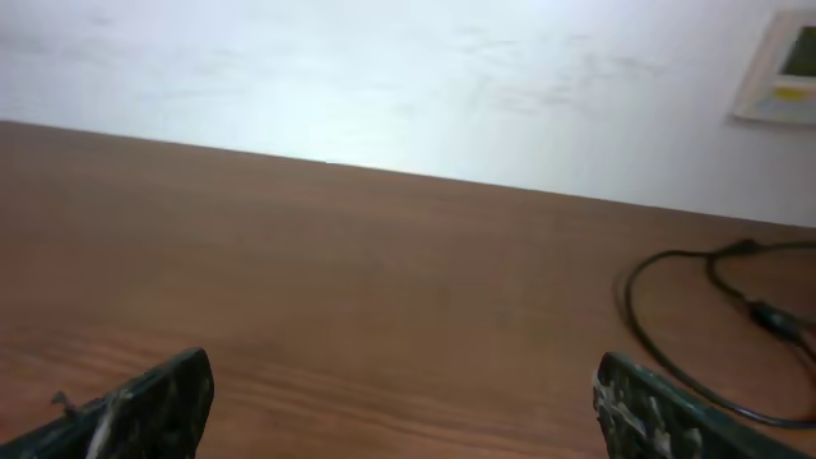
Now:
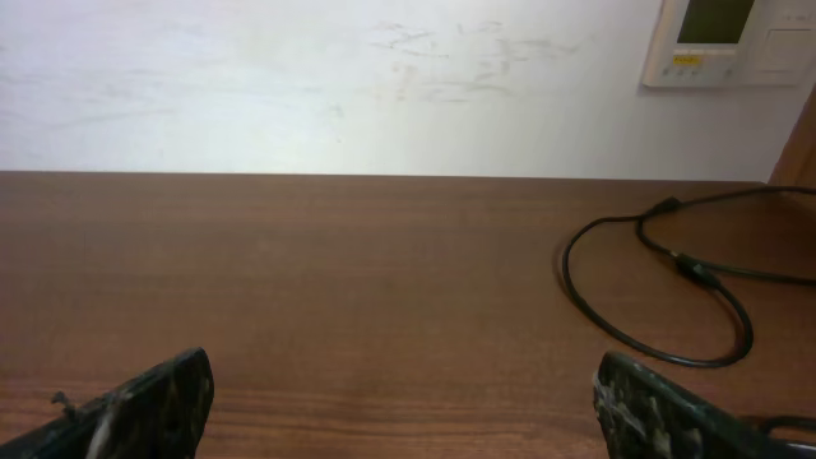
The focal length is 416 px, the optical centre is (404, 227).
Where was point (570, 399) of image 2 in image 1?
hidden
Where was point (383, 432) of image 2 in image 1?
[430, 435]
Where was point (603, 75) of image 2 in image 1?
[690, 102]
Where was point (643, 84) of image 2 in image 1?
[733, 114]
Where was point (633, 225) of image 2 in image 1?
[702, 261]
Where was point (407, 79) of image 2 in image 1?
[482, 86]
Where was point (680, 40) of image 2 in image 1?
[783, 71]
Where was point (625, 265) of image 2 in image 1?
[692, 303]
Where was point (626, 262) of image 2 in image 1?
[694, 300]
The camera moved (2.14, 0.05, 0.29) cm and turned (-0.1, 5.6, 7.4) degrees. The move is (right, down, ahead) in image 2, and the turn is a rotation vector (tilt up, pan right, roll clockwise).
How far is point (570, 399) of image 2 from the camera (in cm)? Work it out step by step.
Same point in image 1: hidden, so can't triangulate
Depth by eye ≈ 28.8 cm
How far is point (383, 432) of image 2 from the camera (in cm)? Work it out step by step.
Same point in image 1: (430, 435)
Lens distortion: small
With the camera's turn undone = (430, 435) rotated by (0.1, -5.6, -7.4) degrees = (416, 431)
Parallax in x = 416 - 383 = 33 px
Pixels from centre = 416 - 404 = 12 px
Depth = (focal length * move right - pixels from centre * move ahead) / parallax = (416 * 2.14 - 12 * 0.29) / 33 = (890.24 - 3.48) / 33 = 886.76 / 33 = 26.9 cm
